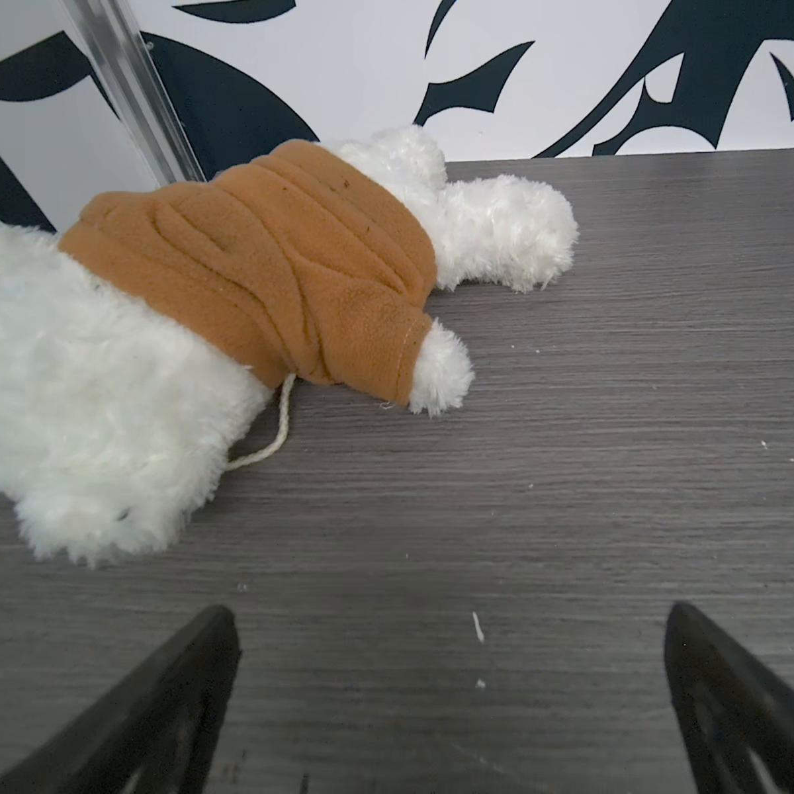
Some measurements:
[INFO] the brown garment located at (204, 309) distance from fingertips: 15 centimetres.
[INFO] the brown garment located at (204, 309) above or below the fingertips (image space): Above.
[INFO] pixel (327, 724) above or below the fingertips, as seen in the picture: Below.
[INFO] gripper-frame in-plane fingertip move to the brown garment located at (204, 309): 9 centimetres left, then 3 centimetres up.
